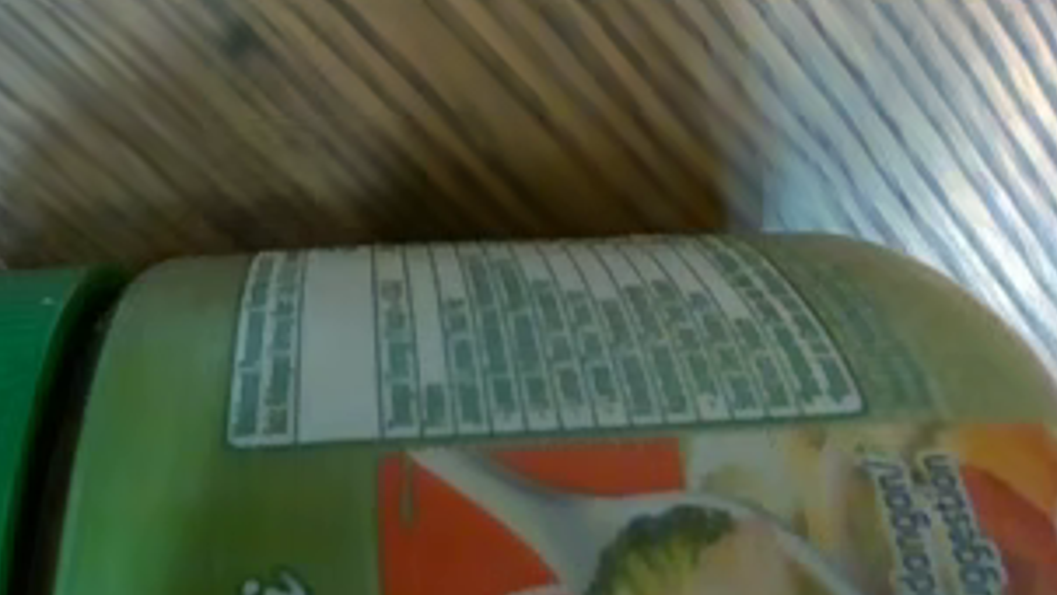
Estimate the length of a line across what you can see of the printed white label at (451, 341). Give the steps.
Real size ≈ 3.8 cm
Endpoints: (236, 350), (820, 328)
Size in pixels = √((820 - 236)² + (350 - 328)²) = 584 px
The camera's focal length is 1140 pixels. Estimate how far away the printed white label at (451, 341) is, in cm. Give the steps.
Distance = focal length · real size / size in pixels = 1140 · 3.8 / 584 = 7.4 cm
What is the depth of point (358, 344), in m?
0.073
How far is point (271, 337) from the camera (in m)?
0.074
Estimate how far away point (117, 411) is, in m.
0.068
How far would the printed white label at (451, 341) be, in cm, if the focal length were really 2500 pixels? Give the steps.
Distance = focal length · real size / size in pixels = 2500 · 3.8 / 584 = 16.3 cm
